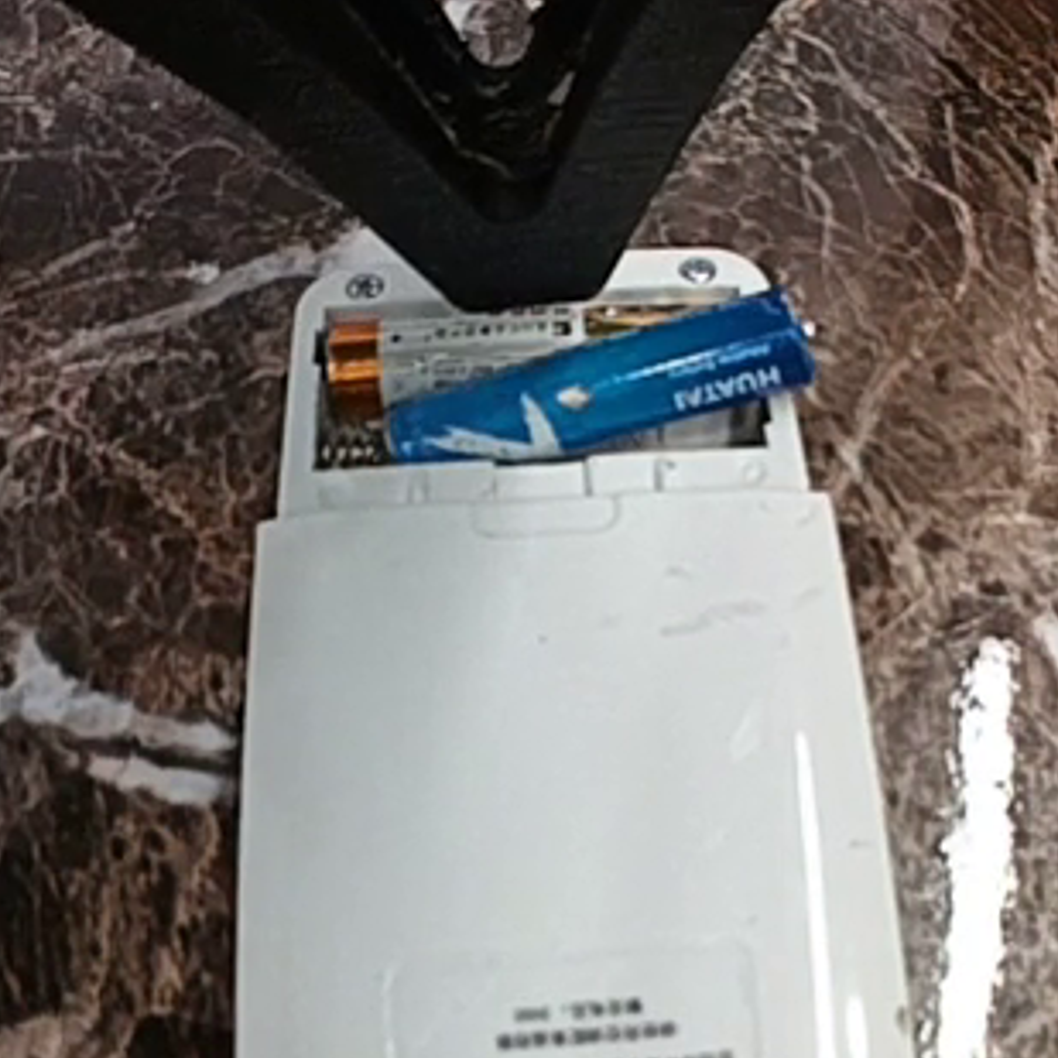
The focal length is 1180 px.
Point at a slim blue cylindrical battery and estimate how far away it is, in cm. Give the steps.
Pixel: (727, 354)
Opposite edges: (392, 455), (802, 332)
Span in pixels = sqrt((802 - 392)^2 + (455 - 332)^2) = 428 px
Actual span ≈ 4.1 cm
Depth = focal length * actual span / span in pixels = 1180 * 4.1 / 428 = 11.3 cm
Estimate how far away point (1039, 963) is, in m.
0.11
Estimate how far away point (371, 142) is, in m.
0.09
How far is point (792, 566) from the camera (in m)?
0.10
